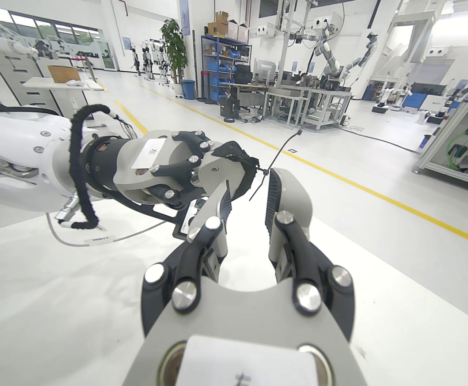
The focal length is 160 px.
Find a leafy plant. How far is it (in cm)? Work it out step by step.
Pixel: (171, 31)
Edge pixels: (167, 52), (185, 48)
Span in pixels = √((185 − 167)² + (52 − 48)²) = 18 px
Actual span ≈ 50.4 cm
Distance = focal length × actual span / span in pixels = 160 × 50.4 / 18 = 448.0 cm
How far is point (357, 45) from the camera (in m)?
4.310
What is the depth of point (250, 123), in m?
3.696
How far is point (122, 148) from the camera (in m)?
0.155
